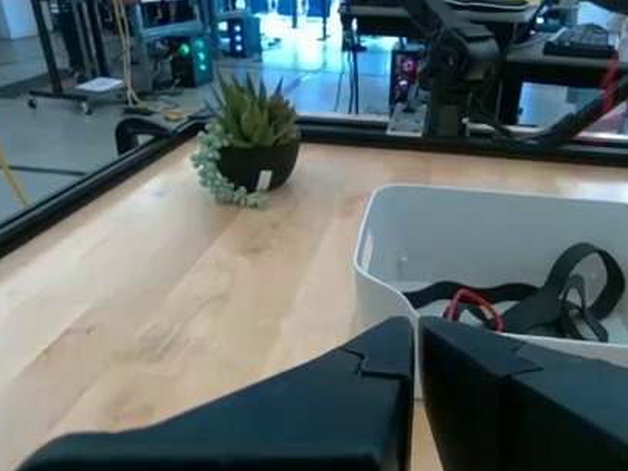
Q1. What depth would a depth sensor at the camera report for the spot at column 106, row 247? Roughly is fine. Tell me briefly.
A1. Roughly 47 centimetres from the viewpoint.

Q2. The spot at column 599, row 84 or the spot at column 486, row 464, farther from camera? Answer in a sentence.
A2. The spot at column 599, row 84 sits farther back.

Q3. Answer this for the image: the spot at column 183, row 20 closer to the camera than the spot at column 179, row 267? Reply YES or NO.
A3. NO

